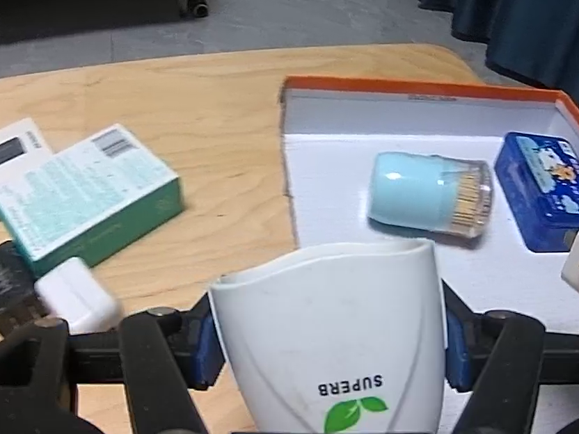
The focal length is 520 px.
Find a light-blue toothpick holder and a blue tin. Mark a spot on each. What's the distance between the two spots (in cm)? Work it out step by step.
Light-blue toothpick holder: at (429, 200), depth ≈ 29.9 cm
Blue tin: at (551, 193), depth ≈ 32.2 cm
Gap across the image ≈ 8.8 cm
Depth gap = 32.2 − 29.9 = 2.3 cm
Total distance = √(gap across the image² + depth gap²) = √(8.8² + 2.3²) = 9.1 cm
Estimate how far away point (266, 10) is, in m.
1.41
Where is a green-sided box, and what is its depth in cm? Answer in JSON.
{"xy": [88, 200], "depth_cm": 26.9}
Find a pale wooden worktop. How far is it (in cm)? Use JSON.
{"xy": [196, 106], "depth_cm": 39.7}
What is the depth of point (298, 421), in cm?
10.2
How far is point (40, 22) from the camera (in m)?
1.22
